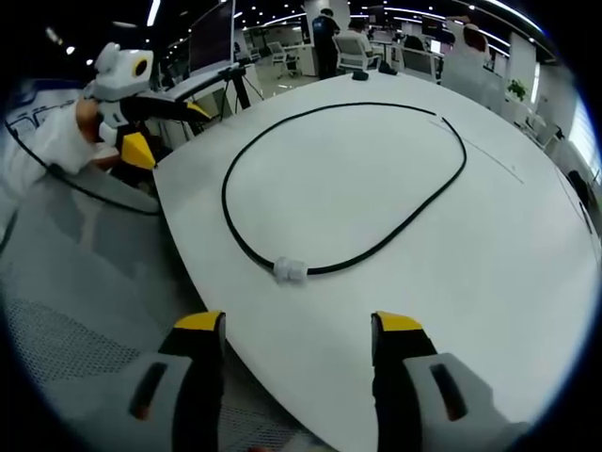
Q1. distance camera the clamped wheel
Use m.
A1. Not in the image

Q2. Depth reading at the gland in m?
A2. Roughly 0.195 metres

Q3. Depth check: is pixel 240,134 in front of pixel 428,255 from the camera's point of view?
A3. No

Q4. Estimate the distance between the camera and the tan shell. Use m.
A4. Not found

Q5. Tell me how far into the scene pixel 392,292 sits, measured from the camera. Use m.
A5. Roughly 0.172 metres

